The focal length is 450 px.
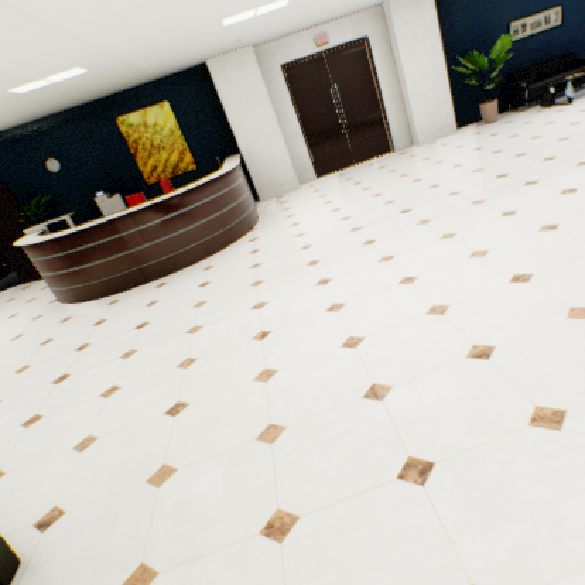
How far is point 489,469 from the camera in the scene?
6.76ft

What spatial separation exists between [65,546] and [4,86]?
5877 millimetres

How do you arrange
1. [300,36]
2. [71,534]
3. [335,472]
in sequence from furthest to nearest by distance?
[300,36], [71,534], [335,472]

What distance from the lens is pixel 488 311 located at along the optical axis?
3313 millimetres

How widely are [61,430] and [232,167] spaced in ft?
17.8

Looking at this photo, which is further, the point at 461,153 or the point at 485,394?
the point at 461,153

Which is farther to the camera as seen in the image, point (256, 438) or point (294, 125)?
point (294, 125)

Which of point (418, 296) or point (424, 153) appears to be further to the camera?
point (424, 153)

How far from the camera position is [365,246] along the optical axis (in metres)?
5.62

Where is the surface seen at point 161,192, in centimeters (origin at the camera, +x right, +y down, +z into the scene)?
(-292, -225, 1104)

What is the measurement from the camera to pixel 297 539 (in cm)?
214

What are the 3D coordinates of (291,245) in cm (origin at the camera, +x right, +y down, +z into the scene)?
(3, -68, 679)

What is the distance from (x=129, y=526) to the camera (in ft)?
8.76

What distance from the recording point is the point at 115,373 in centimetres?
476

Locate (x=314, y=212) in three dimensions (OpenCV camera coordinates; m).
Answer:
(0.44, -1.39, 8.16)

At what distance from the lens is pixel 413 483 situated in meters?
2.16

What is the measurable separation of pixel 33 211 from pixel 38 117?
1.94m

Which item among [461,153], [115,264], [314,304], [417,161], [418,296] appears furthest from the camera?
[417,161]

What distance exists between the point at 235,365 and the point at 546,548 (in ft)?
9.26

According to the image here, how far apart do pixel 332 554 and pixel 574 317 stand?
2.20m

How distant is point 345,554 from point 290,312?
282 centimetres

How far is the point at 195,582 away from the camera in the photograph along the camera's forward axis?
2142mm

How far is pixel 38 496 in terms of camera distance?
10.8 ft
